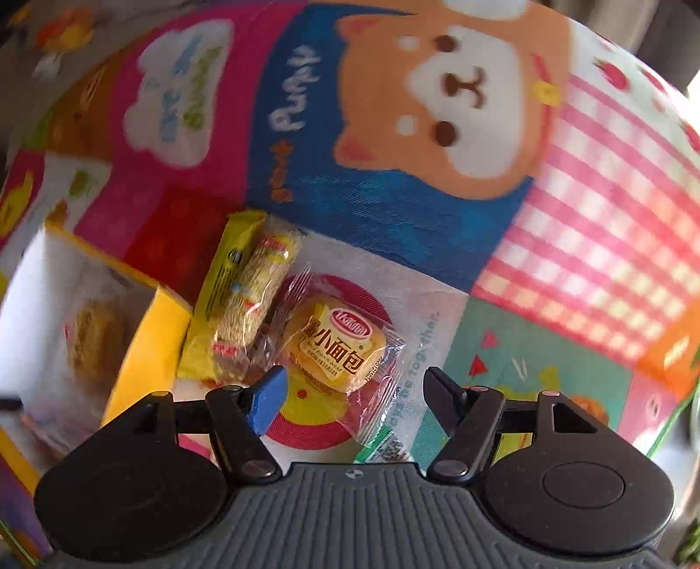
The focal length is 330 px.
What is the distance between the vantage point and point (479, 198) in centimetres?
19.2

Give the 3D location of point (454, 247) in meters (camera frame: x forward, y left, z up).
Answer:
(0.221, -0.069, 0.035)

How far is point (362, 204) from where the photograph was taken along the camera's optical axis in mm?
223

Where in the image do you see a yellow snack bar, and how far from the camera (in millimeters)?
(218, 301), 213 millimeters

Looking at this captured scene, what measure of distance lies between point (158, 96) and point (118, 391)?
0.791 feet

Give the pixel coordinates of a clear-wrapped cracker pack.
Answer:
[258, 298]

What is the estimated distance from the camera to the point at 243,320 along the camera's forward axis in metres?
0.201

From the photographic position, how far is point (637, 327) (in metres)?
0.203

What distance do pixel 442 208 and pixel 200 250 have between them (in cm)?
19.4

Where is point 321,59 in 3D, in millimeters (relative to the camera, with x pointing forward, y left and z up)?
(171, 23, 154)

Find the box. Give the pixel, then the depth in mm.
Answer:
[145,350], 164 mm

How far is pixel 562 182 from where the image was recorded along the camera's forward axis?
165 millimetres

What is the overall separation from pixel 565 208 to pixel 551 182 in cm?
2.0

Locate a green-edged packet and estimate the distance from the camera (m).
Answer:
(380, 446), 0.207 m

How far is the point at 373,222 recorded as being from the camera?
230 millimetres

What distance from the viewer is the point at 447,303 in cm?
24.1

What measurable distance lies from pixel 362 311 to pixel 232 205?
0.469 feet

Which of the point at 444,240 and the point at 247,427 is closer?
the point at 247,427

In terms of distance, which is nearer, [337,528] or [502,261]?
[337,528]

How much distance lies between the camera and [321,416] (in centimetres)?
21.9

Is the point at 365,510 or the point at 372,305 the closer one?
the point at 365,510
